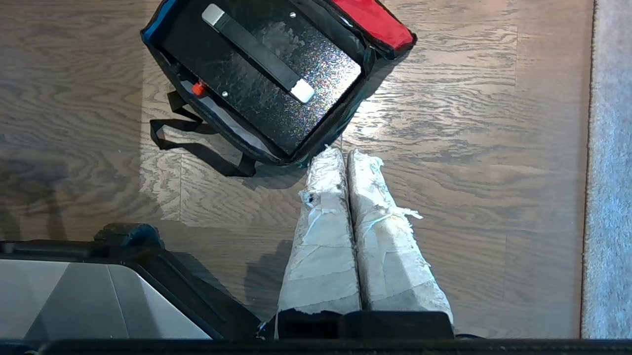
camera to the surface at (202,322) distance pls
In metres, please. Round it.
0.36 metres
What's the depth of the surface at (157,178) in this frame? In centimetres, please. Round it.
60 centimetres
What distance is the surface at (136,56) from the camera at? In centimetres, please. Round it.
59 centimetres
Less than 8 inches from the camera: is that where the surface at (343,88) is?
no
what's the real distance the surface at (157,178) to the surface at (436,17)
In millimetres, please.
604 millimetres
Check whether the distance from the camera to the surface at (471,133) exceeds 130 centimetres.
no
